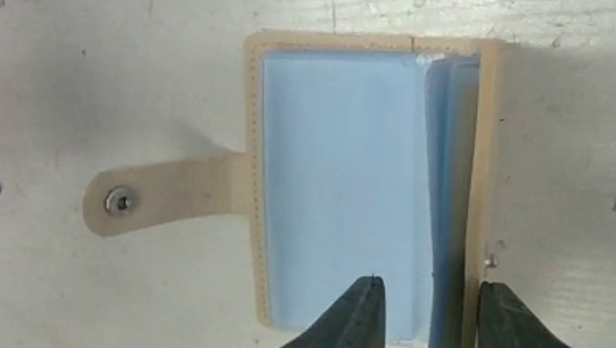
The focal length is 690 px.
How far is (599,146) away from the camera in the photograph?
19.6 centimetres

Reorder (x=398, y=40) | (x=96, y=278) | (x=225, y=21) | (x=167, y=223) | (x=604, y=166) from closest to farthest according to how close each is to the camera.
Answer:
(x=604, y=166), (x=398, y=40), (x=225, y=21), (x=167, y=223), (x=96, y=278)

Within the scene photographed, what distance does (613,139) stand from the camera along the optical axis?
0.19 m

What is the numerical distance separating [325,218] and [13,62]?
139 millimetres

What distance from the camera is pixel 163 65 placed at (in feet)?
0.85

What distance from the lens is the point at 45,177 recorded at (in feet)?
0.96

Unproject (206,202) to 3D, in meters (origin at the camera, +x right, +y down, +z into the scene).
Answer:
(-0.034, 0.010, 0.253)

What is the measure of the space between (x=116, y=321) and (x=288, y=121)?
0.392 feet

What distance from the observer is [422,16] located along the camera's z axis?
21.3 centimetres

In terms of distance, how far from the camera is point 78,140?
0.922ft

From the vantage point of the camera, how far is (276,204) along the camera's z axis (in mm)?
239

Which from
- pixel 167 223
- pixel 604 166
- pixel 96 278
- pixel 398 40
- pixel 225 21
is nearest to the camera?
pixel 604 166

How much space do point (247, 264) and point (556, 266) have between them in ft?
0.37

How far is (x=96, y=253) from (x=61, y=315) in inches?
1.44

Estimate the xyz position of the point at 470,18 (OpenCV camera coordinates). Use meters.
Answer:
(0.049, -0.047, 0.207)

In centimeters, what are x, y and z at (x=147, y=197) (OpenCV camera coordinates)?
(-5.1, 0.8, 24.0)

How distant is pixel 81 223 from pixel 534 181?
17.7 cm

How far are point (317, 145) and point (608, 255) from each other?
0.325 ft

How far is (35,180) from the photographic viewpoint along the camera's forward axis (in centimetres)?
29.5

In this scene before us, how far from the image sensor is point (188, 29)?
250 mm

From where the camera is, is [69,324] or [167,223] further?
[69,324]

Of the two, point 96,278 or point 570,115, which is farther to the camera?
point 96,278
